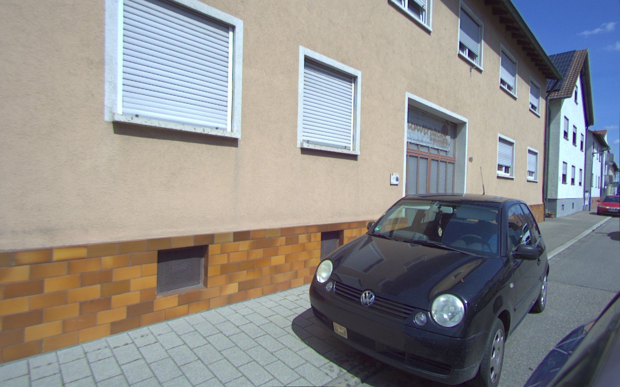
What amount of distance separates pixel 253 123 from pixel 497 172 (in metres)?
9.71

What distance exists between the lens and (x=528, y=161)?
13640mm

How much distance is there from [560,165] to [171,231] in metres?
22.4

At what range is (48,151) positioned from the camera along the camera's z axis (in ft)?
8.87

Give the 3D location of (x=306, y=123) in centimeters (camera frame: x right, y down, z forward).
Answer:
(1, -97, 487)

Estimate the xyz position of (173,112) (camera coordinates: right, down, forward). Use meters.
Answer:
(-1.45, -0.81, 3.49)

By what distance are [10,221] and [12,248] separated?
0.20 metres

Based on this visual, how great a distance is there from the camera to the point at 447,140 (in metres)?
8.67

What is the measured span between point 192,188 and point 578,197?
29.5 metres

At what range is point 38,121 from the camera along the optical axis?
2.65 meters

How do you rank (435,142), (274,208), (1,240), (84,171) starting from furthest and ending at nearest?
(435,142) > (274,208) > (84,171) > (1,240)

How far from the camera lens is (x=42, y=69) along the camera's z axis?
2.66 meters

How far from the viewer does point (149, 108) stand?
3310 mm

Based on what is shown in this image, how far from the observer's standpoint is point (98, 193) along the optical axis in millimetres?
2971

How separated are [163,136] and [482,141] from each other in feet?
30.9

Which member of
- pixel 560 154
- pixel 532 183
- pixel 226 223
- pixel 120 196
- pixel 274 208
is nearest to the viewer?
pixel 120 196

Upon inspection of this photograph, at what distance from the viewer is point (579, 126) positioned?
76.3 ft

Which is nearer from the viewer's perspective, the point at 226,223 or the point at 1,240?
the point at 1,240

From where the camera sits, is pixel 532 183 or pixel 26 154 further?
pixel 532 183

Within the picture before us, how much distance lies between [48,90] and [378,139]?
4.83 meters

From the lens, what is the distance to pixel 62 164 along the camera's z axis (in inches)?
109

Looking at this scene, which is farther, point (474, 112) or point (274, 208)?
point (474, 112)

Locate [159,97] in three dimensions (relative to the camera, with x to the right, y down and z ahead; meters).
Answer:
(-1.53, -0.92, 3.34)
